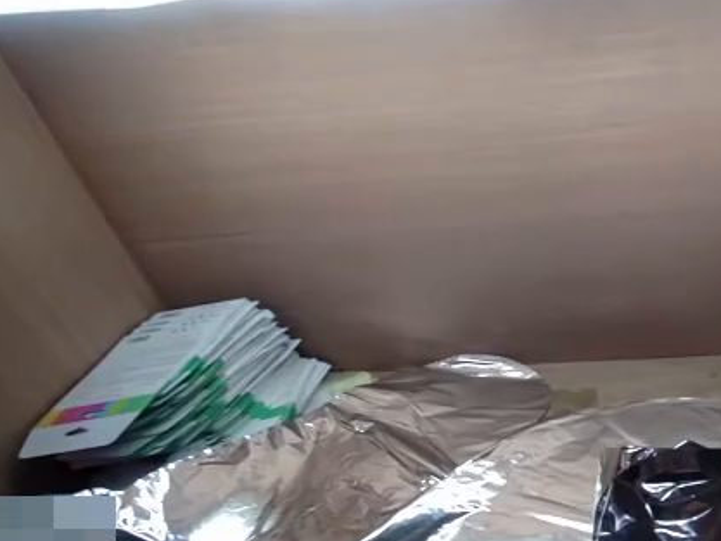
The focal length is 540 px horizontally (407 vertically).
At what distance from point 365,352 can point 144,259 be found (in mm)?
336

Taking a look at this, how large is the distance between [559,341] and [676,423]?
0.265m

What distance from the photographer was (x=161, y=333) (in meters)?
0.805

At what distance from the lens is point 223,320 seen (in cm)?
78.5

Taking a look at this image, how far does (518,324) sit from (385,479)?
1.172 ft

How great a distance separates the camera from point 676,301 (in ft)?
2.205

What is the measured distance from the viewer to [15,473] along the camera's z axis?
66.9cm

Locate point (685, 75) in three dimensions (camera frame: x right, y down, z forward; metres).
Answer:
(0.335, -0.276, 0.598)

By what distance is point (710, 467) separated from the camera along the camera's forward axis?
25.5 centimetres

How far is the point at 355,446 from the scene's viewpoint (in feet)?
2.092

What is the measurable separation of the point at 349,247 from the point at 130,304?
0.295 meters

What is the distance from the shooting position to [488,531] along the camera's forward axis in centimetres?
43.7

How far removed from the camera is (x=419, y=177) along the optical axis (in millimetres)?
751

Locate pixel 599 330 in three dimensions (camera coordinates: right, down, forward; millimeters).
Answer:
(325, 94, 736)

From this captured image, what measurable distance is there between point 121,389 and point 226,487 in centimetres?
18.7

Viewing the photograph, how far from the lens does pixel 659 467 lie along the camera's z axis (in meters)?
0.266

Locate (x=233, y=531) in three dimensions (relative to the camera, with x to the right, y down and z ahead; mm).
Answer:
(-130, 322, 520)
